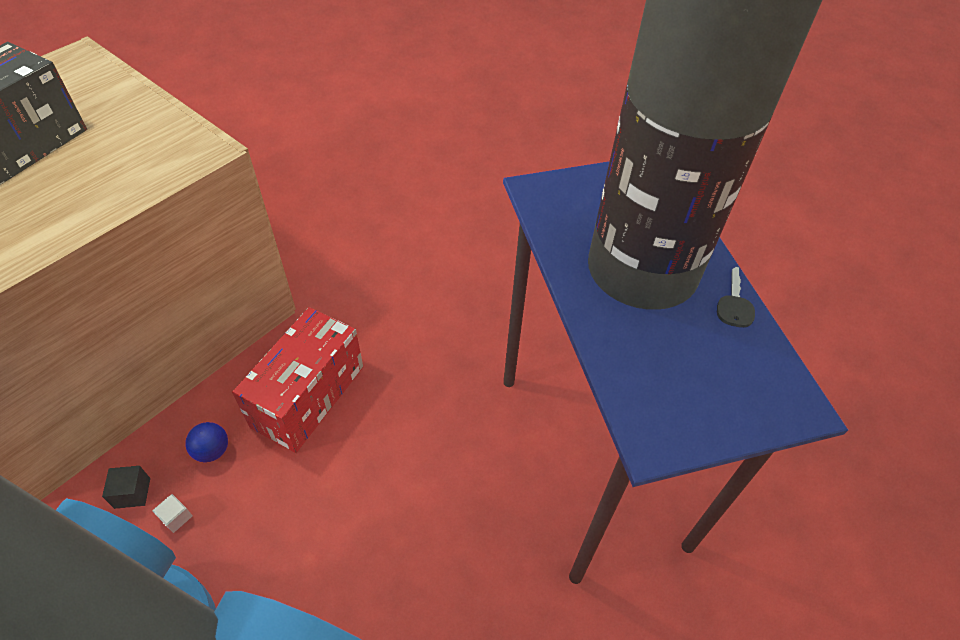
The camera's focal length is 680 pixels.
| the ball at (206, 442) distance from the key at (735, 305) | 53.8 cm |
| distance camera to the key at (735, 305) | 50.7 cm |
| camera depth of the box at (300, 379) | 71.5 cm |
| direct distance point (256, 347)–the cube at (126, 487) | 21.7 cm |
